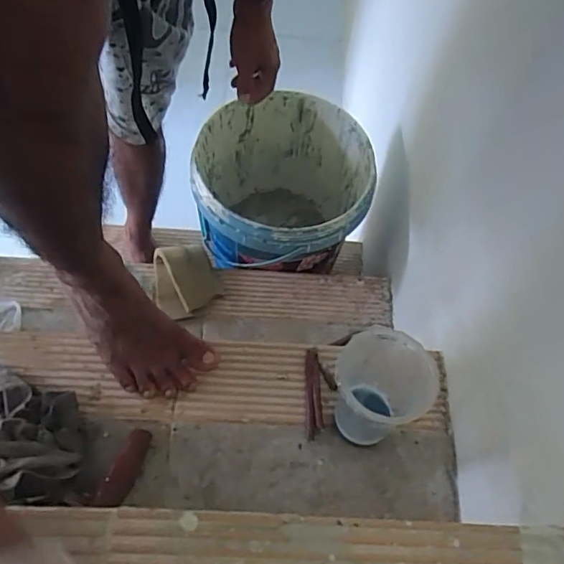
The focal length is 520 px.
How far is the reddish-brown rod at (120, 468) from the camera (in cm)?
54.0
